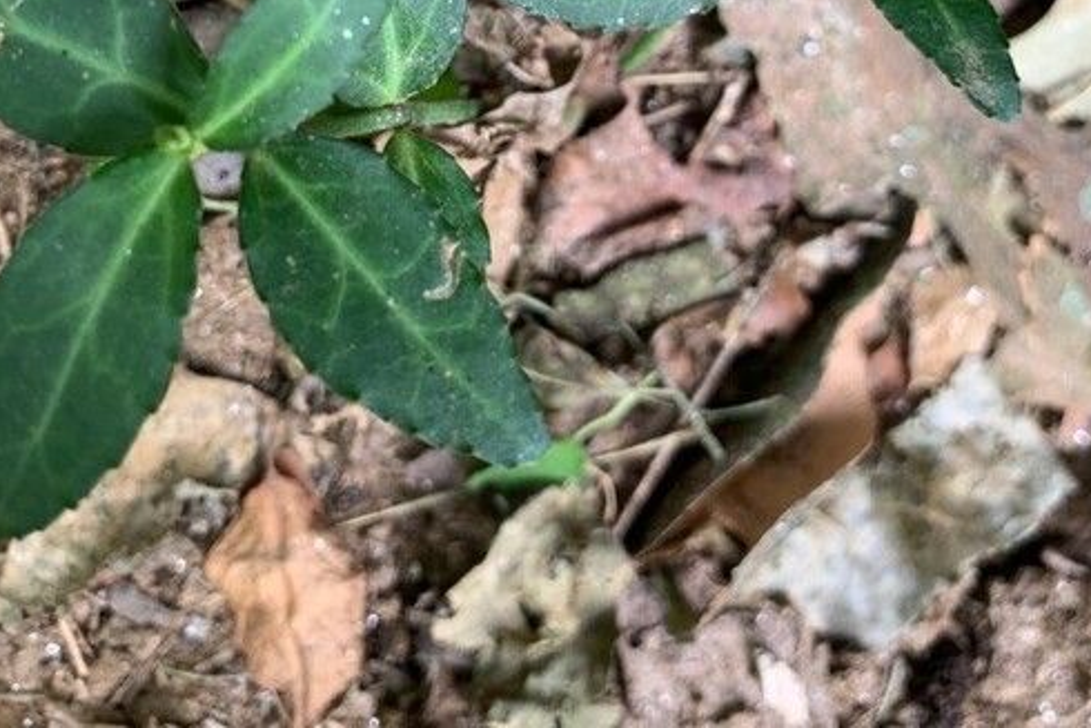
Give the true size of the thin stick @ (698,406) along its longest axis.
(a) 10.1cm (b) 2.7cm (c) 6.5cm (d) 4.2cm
b
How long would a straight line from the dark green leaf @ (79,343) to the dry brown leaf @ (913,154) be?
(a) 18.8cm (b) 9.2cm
b
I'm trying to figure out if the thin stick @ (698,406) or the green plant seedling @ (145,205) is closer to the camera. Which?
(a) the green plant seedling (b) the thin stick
a
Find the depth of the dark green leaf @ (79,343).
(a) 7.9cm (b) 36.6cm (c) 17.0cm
c
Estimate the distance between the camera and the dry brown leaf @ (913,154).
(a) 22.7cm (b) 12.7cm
a
